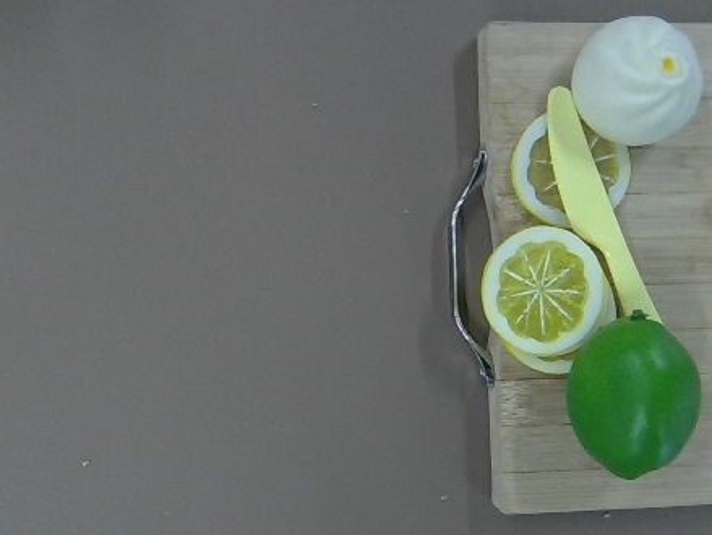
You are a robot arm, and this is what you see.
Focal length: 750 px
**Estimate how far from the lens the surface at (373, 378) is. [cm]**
The surface at (373, 378) sits about 37.3 cm away.

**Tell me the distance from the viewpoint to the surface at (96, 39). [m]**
That's 0.358 m.

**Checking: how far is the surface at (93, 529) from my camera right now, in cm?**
It's 35.3 cm away.

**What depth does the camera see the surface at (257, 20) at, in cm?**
36.9 cm or so.

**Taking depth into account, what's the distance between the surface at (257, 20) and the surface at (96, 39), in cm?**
Just about 7.8 cm.

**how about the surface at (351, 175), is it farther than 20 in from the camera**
No.

